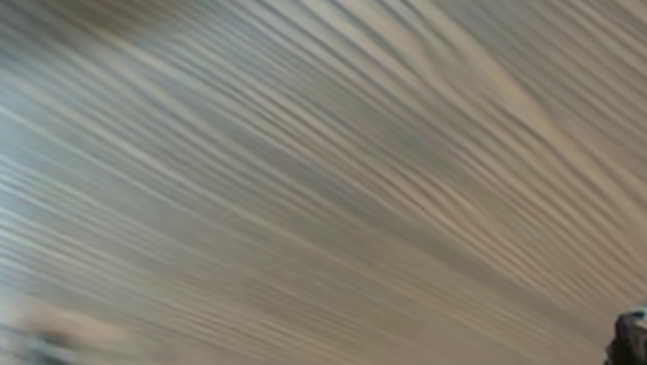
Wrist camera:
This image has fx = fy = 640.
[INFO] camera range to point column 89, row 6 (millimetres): 171
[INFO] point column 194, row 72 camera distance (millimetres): 193
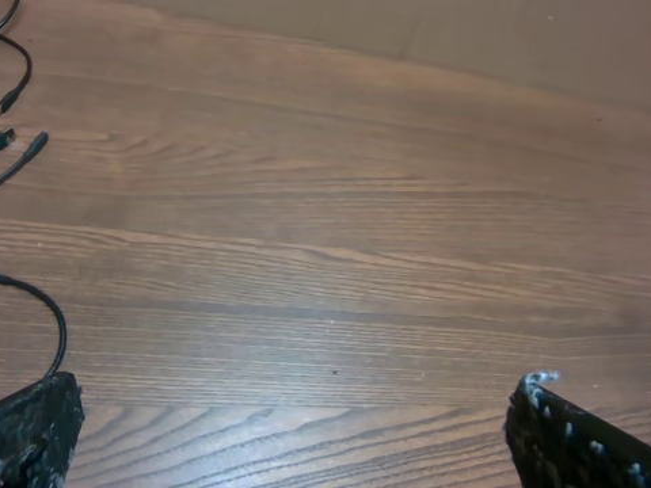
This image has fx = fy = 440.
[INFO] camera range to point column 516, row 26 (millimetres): 692
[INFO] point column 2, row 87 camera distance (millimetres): 452
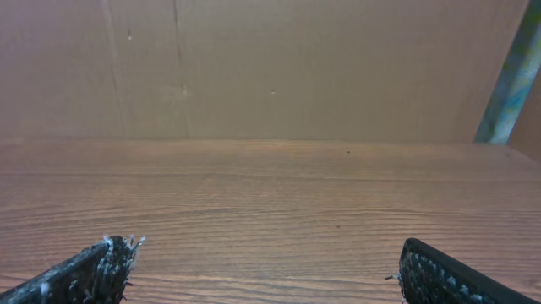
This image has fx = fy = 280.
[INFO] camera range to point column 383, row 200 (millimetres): 433
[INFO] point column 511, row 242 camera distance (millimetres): 352
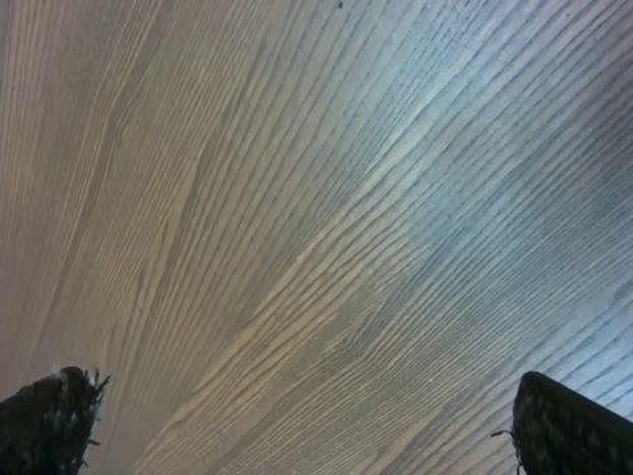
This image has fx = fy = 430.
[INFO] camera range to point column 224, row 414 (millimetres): 453
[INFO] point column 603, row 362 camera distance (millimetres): 279
